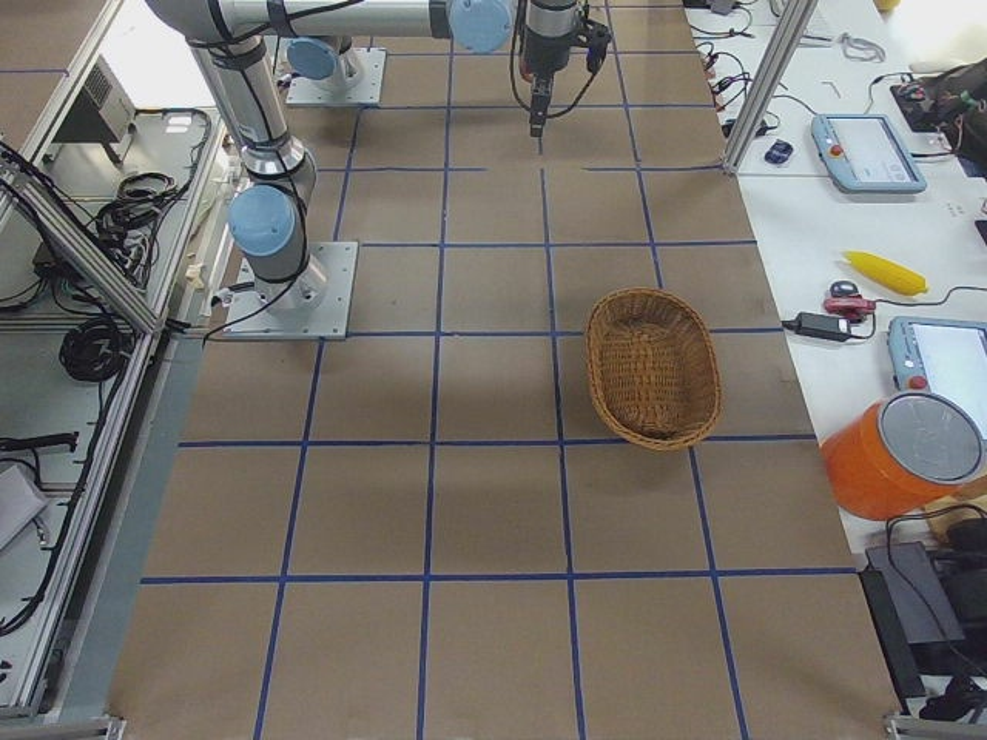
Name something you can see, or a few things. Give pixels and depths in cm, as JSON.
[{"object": "orange object", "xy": [904, 454], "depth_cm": 91.2}, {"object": "black power adapter", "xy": [807, 321], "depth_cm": 126.2}, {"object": "yellow corn toy", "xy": [879, 272], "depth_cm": 130.8}, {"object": "aluminium frame post", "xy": [790, 36], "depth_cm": 110.0}]
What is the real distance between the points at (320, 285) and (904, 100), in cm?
173.7
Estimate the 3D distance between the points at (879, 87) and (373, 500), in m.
1.88
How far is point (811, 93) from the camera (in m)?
1.69
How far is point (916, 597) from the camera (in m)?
0.91
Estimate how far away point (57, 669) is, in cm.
158.8
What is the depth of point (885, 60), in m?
1.77
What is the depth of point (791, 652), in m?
0.89
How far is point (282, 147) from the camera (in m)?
1.04
